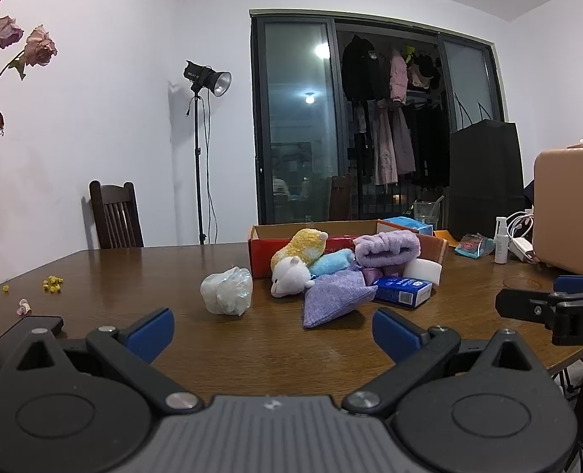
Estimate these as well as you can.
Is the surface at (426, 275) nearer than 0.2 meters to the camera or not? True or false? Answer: False
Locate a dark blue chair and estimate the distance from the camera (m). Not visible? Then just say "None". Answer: None
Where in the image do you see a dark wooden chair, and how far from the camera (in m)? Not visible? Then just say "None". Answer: (115, 216), 1.1 meters
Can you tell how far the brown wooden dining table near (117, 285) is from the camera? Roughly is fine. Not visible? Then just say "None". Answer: 0.5 meters, roughly.
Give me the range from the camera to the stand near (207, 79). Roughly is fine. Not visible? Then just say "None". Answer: Its depth is about 1.8 meters.
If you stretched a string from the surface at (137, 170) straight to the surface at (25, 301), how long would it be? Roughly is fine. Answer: That's roughly 1.2 meters.
